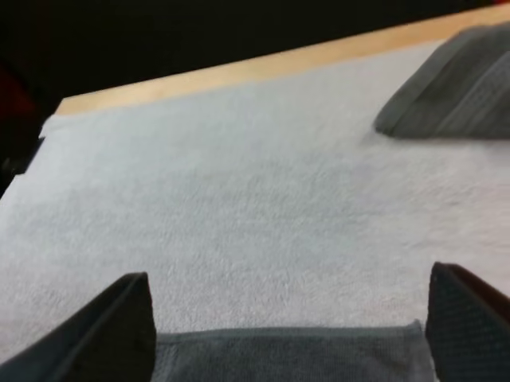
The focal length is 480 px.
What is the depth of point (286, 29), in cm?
70.5
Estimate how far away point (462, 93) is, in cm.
40.2
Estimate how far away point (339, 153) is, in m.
0.470
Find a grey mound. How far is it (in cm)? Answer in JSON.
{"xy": [458, 88], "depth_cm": 40.4}
